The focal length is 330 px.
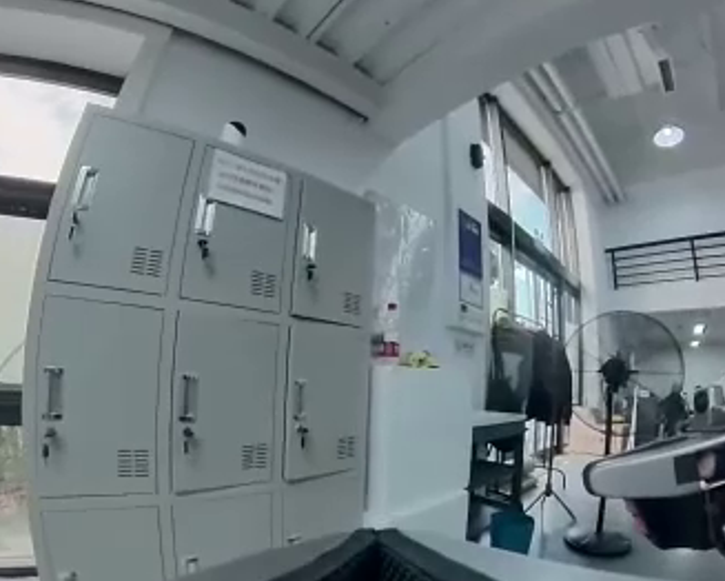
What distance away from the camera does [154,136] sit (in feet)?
2.54

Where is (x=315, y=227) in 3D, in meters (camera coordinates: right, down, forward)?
(-0.140, -0.194, 1.033)

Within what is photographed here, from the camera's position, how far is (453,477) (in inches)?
45.03

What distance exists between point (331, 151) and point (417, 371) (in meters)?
1.24

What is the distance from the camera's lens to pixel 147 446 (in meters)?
0.62

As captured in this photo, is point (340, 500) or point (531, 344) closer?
point (340, 500)

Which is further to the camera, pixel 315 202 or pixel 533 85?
pixel 533 85

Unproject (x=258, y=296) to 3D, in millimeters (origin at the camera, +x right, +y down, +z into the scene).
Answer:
(-274, 10, 871)

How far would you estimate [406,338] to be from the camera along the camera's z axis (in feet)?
4.13

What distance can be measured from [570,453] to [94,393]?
16.004 ft

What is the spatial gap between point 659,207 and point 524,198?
139.45 inches

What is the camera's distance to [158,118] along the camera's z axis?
122.2 cm

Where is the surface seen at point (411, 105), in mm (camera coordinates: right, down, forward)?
(261, -1037, 1815)

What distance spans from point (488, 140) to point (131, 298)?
4.05 meters

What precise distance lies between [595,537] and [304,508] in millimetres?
1844

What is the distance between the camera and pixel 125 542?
0.52 meters

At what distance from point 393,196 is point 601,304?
4986 millimetres

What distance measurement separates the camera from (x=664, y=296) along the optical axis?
188.70 inches

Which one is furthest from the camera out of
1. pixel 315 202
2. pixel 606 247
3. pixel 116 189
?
pixel 606 247

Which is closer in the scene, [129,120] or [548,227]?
[129,120]

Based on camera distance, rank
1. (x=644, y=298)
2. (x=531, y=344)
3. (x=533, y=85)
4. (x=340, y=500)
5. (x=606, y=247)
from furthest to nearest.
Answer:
(x=606, y=247) → (x=644, y=298) → (x=533, y=85) → (x=531, y=344) → (x=340, y=500)

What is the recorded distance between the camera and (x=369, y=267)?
3.731 ft

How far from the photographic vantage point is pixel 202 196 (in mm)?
830
